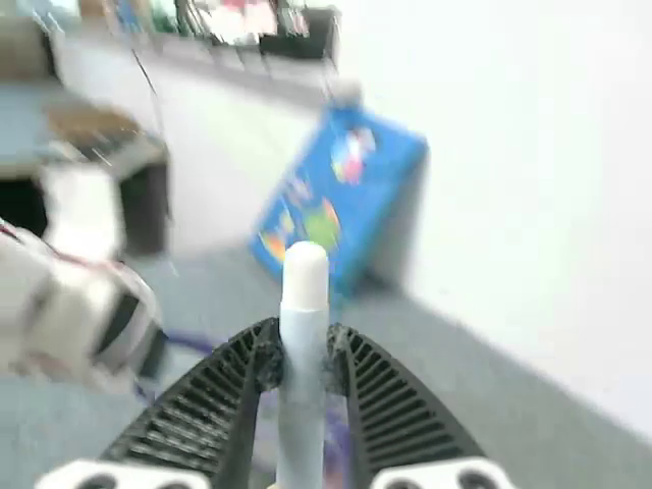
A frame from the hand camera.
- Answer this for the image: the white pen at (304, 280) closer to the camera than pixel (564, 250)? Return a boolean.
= true
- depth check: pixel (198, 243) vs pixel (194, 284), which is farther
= pixel (198, 243)
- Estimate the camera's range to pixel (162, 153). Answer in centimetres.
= 128.2
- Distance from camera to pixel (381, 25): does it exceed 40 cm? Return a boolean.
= true
